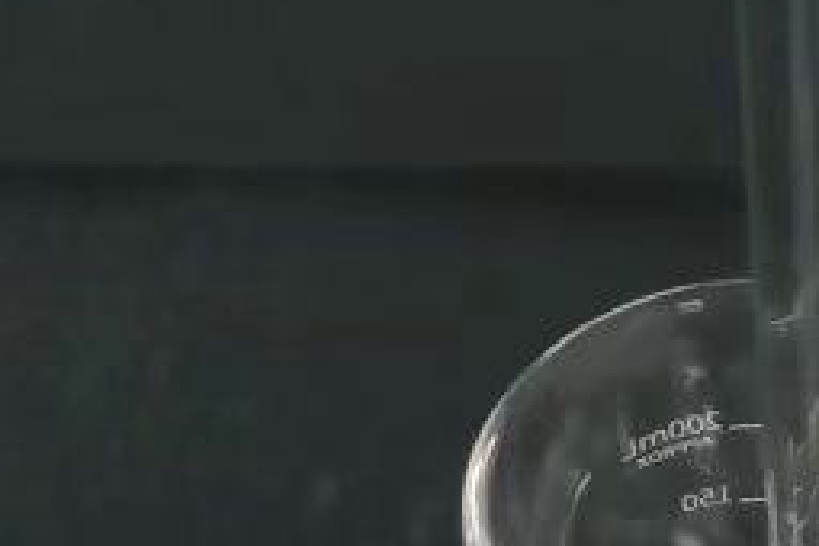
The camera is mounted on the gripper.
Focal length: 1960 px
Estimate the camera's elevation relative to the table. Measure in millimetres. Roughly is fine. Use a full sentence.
The camera is 284 mm above the table.

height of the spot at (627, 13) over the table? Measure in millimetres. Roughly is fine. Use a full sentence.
The spot at (627, 13) is 0 mm above the table.

